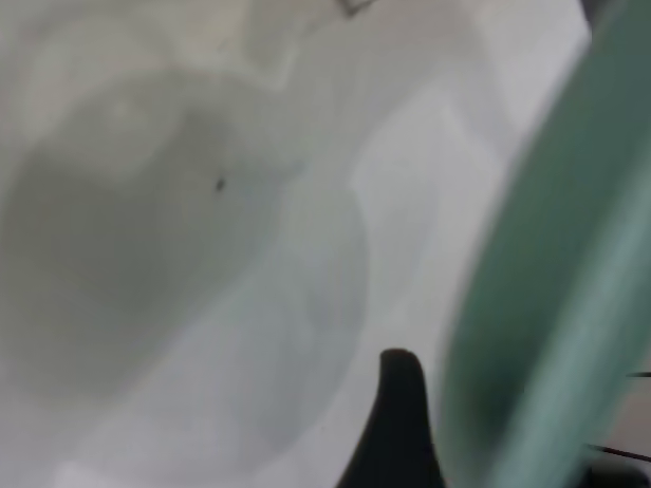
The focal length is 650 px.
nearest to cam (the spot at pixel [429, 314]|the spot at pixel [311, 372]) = The spot at pixel [311, 372].
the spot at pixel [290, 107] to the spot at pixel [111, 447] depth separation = 89 mm.
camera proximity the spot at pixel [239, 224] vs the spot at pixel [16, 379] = The spot at pixel [16, 379].
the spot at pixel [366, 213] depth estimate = 380 mm.
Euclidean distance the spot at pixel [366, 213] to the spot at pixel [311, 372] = 101 mm.
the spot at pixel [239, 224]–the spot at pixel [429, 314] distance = 161 mm.
